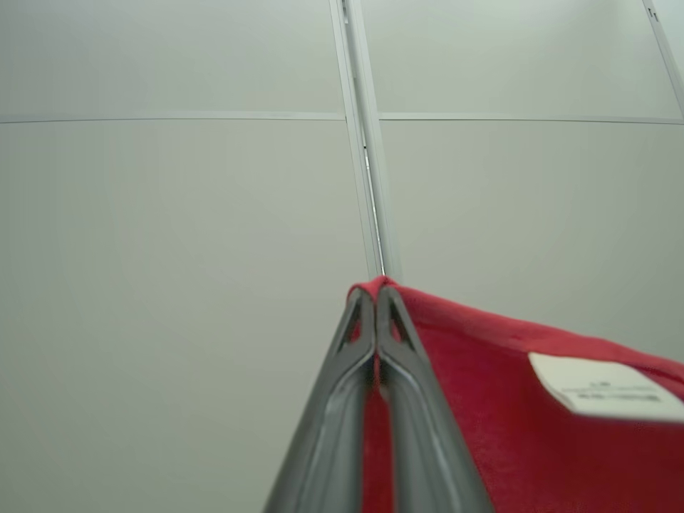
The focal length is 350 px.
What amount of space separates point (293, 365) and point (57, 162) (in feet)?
1.88

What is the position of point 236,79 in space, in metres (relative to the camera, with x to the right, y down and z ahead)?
(-0.215, -0.365, 0.750)

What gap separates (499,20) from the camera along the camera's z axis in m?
0.86

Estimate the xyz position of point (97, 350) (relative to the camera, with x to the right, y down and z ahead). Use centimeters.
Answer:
(-41.9, 16.2, 62.7)

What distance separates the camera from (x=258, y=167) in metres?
0.72

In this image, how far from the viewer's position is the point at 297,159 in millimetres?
734

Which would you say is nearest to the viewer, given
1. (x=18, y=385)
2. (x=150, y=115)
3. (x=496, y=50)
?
(x=18, y=385)

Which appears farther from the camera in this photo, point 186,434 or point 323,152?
point 323,152

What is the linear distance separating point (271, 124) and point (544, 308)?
0.71 m

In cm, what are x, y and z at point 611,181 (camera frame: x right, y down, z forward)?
(66.9, -19.0, 78.2)

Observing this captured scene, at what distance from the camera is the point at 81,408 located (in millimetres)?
605

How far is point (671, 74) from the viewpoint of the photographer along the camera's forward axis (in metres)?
0.81

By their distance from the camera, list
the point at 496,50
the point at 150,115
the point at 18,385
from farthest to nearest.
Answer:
the point at 496,50, the point at 150,115, the point at 18,385

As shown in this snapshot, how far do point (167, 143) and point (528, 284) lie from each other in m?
0.80

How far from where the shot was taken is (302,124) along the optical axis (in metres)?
0.75

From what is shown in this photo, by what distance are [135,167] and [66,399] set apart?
423 mm

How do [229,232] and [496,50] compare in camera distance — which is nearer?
[229,232]

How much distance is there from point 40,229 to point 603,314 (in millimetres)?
1134

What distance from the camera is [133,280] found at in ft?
2.15

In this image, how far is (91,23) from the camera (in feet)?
2.43

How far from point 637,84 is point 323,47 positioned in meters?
0.81

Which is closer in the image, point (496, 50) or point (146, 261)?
point (146, 261)

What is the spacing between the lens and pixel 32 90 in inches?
27.52
